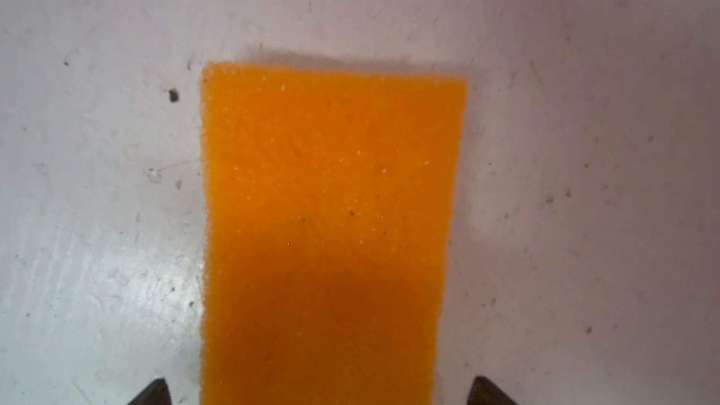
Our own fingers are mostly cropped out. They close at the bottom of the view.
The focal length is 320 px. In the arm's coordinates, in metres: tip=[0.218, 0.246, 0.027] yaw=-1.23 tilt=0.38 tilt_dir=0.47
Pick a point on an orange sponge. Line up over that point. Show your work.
Orange sponge: at (331, 152)
Where the gripper would land: (311, 392)
Gap right in the image ≈ 0.006 m
Gap up in the image ≈ 0.067 m
Image right, in the arm's axes = (cos(yaw), sin(yaw)) = (cos(-1.23), sin(-1.23)) = (0.334, -0.942)
Image up, in the arm's axes = (-sin(yaw), cos(yaw)) = (0.942, 0.334)
Move = gap right × image right + gap up × image up = 0.006 × (0.334, -0.942) + 0.067 × (0.942, 0.334) = (0.065, 0.017) m
Target = tip + move = (0.218, 0.246) + (0.065, 0.017) = (0.283, 0.263) m
Distance to move = √(0.065² + 0.017²) = 0.067 m
Lined up already (within 0.02 m)? 0.067 ≥ 0.02, so no
